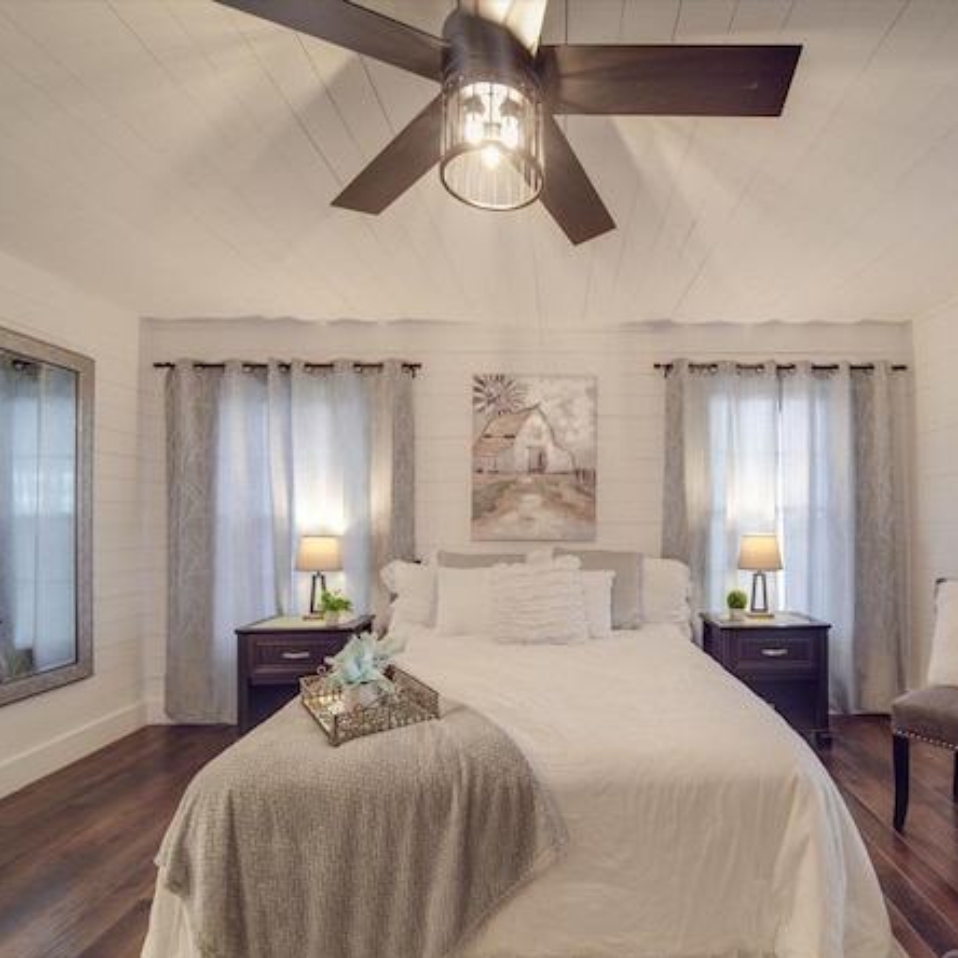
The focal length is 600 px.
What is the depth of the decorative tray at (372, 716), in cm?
171.7
